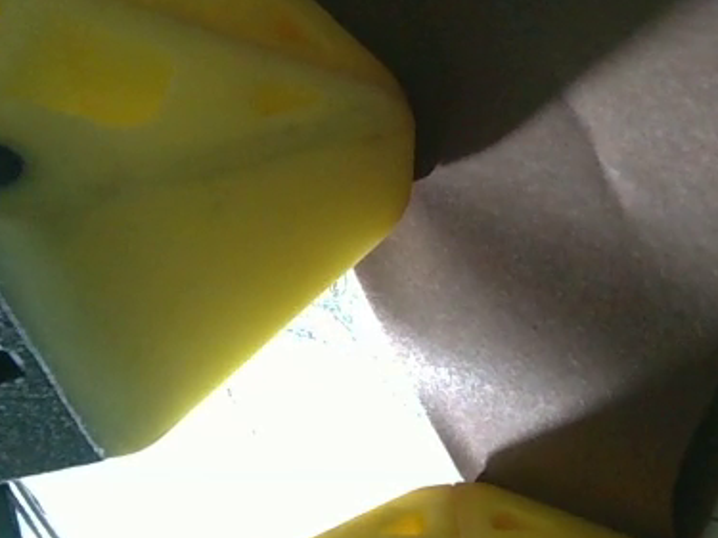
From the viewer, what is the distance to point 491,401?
0.272 feet

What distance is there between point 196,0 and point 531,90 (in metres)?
0.032

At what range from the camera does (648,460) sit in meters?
0.068

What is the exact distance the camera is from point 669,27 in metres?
0.052

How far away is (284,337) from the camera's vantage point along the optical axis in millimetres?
115

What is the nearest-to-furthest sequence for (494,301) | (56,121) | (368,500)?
(56,121) < (494,301) < (368,500)

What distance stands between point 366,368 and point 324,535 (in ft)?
0.086

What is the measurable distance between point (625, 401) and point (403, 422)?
0.120 ft

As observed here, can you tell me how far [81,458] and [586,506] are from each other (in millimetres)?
50

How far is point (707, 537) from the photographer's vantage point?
6.7 centimetres

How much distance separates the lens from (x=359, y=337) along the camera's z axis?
100mm

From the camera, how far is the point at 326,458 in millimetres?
117

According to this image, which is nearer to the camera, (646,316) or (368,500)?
(646,316)

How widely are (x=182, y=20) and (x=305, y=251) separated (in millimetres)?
23

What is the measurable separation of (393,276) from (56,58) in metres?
0.043

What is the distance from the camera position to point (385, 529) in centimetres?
7.9

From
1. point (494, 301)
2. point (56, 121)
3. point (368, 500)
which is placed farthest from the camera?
point (368, 500)

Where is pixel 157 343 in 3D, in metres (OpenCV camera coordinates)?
(-0.016, 0.006, 0.064)

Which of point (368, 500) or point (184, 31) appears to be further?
point (368, 500)

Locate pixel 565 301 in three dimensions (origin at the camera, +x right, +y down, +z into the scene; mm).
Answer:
(20, 3, 69)

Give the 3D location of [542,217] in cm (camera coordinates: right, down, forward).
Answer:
(1.7, -0.5, 6.8)

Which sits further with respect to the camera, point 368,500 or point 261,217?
point 368,500

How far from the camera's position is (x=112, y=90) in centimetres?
6.2
